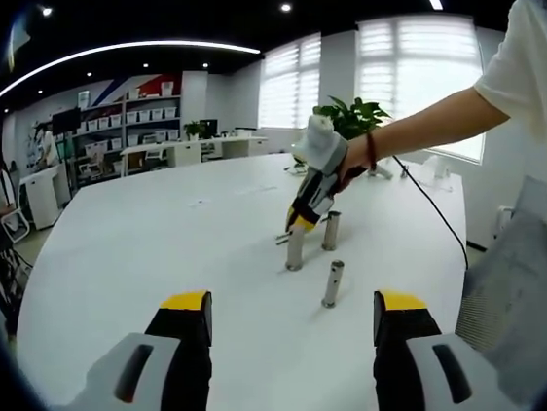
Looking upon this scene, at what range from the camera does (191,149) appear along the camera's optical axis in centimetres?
277.8

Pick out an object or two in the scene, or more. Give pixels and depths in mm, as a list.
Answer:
- potted plant [353, 116]: 817 mm

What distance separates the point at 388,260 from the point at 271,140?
12.839 feet

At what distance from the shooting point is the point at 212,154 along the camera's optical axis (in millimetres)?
4320

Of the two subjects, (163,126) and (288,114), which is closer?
(288,114)

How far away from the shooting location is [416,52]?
1527 mm

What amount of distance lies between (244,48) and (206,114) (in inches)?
83.52

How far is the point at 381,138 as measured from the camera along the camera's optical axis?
268 millimetres

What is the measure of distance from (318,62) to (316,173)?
11.028ft

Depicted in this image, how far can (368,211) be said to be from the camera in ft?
1.605

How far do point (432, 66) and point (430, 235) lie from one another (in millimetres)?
2510

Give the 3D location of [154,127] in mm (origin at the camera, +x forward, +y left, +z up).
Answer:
(4116, 2923, 1865)

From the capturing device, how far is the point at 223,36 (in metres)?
3.197

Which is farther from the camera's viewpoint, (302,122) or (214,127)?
(214,127)

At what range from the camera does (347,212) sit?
482mm

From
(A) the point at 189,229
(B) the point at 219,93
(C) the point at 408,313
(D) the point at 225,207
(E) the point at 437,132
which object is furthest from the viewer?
(B) the point at 219,93

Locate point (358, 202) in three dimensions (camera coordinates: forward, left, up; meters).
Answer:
(0.551, -0.242, 0.010)

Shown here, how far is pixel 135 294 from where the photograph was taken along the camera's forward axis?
0.211 meters
